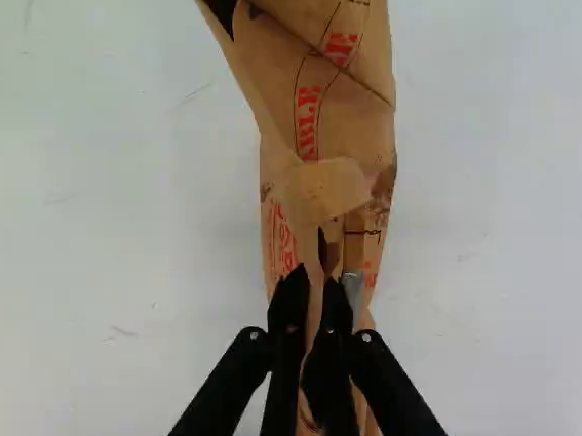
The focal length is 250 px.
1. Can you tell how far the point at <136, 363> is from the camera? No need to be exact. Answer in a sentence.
It's roughly 46 centimeters from the lens.
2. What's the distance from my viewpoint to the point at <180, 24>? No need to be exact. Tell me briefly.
Somewhere near 37 centimeters.
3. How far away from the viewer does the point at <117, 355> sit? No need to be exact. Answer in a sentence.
That's 46 centimeters.
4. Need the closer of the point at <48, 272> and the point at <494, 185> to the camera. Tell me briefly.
The point at <494, 185>, it seems.
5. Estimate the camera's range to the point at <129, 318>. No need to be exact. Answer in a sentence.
It's 45 centimeters away.
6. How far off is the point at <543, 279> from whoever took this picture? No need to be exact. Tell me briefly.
Close to 38 centimeters.
